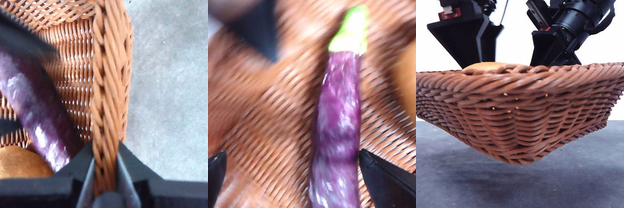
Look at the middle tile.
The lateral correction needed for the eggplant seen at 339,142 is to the right.
